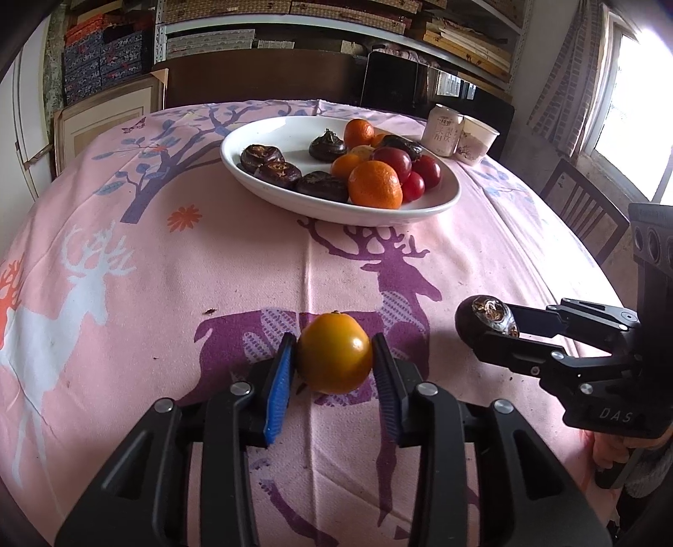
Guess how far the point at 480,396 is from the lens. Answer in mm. About 129 mm.
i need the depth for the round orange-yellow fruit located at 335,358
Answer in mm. About 103 mm.
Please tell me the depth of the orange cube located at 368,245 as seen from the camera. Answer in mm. Not found.
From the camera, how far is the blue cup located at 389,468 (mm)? Not in this picture.
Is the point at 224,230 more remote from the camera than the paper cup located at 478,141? No.
